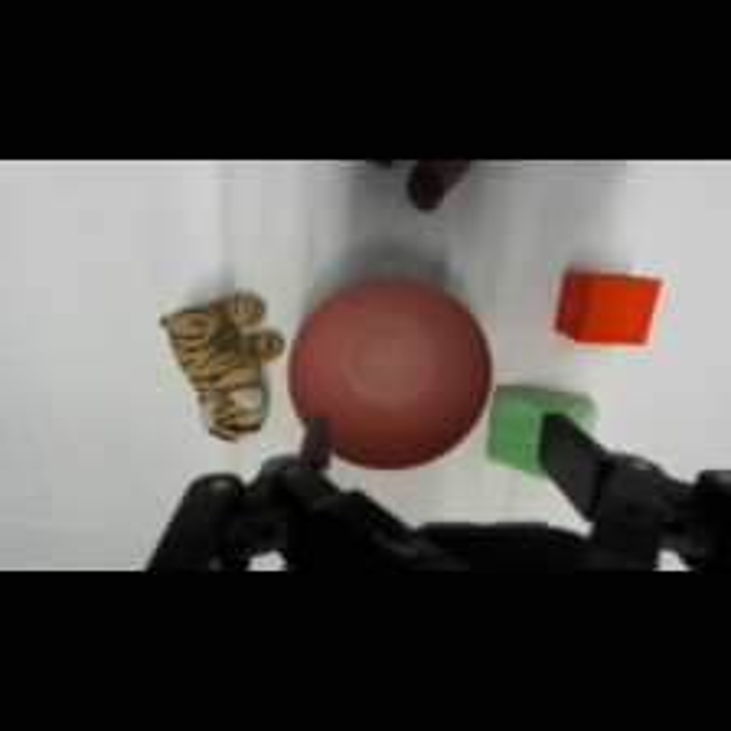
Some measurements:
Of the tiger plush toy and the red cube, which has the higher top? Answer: the tiger plush toy
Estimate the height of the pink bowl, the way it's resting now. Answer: 56 mm
